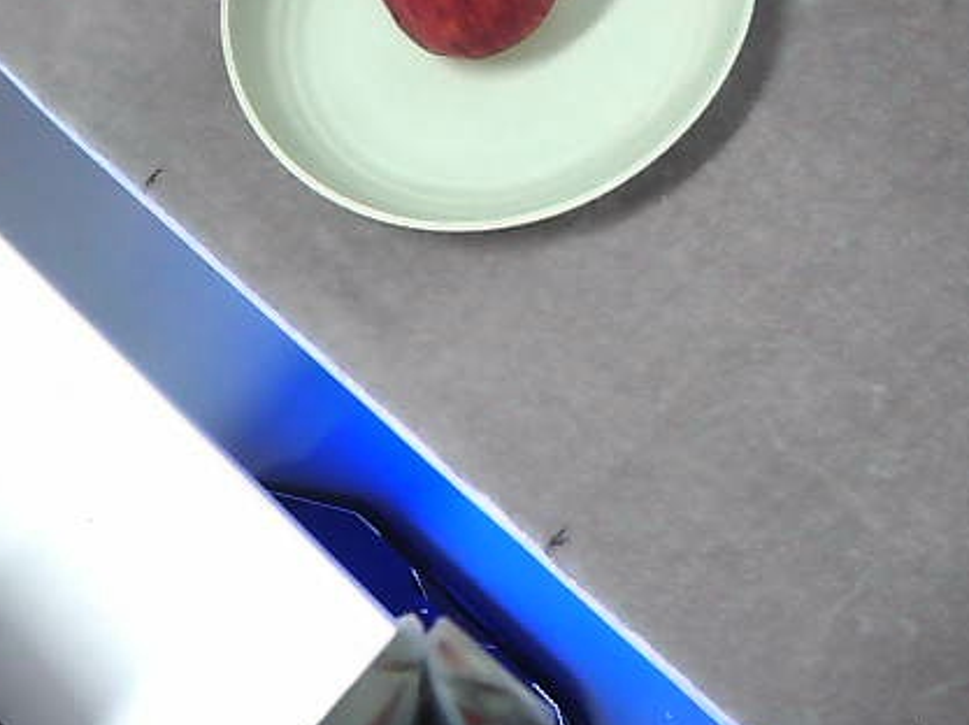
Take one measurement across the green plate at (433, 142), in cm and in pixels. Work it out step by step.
True span ≈ 19.0 cm
Opposite edges: (228, 63), (733, 63)
Apparent span = 733 - 228 = 505 px
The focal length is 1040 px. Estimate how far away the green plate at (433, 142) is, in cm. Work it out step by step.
Distance from the camera = focal length × true span / apparent span = 1040 × 19.0 / 505 = 39.1 cm
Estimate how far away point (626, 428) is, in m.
0.371
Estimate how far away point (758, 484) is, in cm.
35.8
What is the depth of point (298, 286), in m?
0.406
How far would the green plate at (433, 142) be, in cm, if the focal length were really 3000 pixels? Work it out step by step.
Distance from the camera = focal length × true span / apparent span = 3000 × 19.0 / 505 = 112.9 cm
